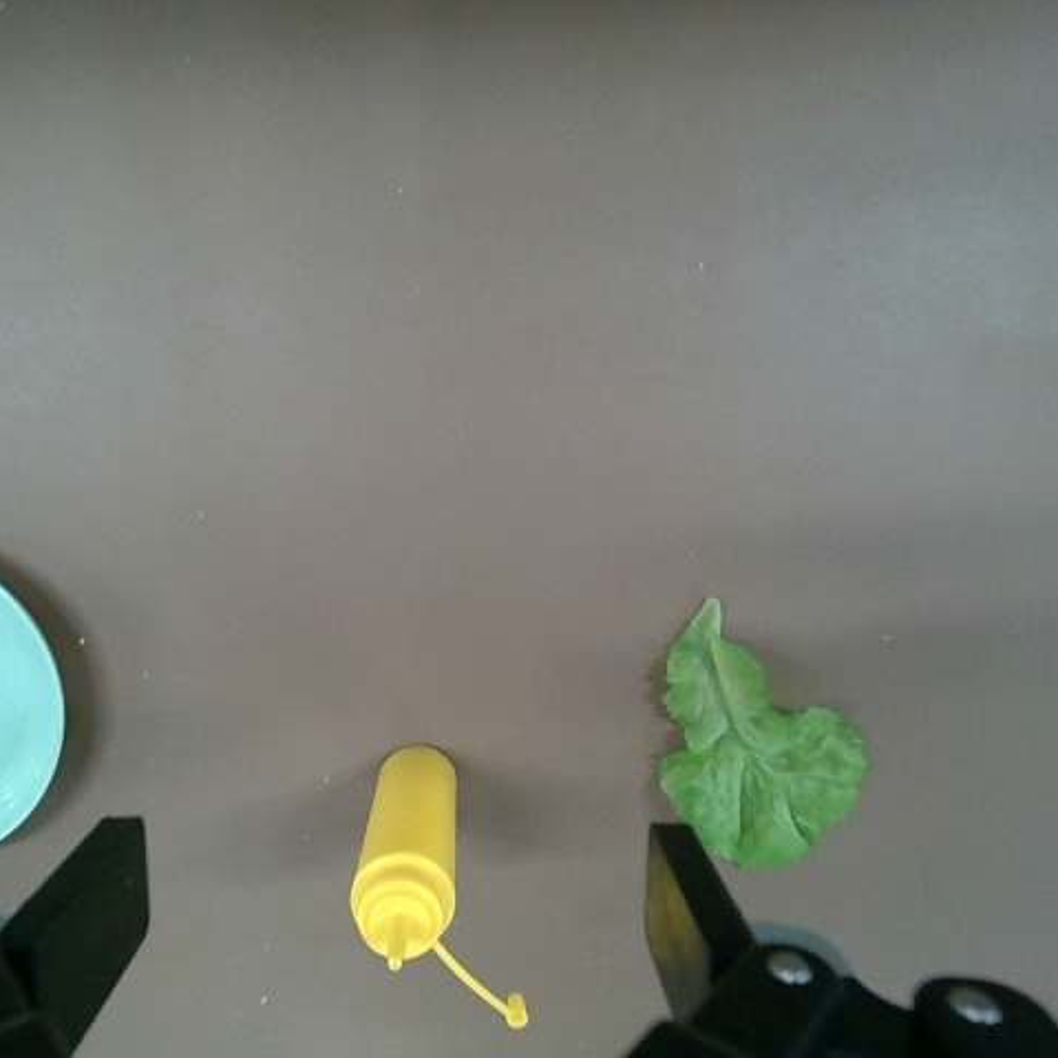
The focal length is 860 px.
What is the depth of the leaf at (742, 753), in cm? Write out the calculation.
Actual size ≈ 13.7 cm
Edges: (664, 681), (827, 831)
Apparent size = √((827 - 664)² + (831 - 681)²) = 222 px
Depth = focal length × actual size / apparent size = 860 × 13.7 / 222 = 53.1 cm
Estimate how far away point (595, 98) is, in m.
0.460
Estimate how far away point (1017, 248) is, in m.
0.470
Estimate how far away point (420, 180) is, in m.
0.467
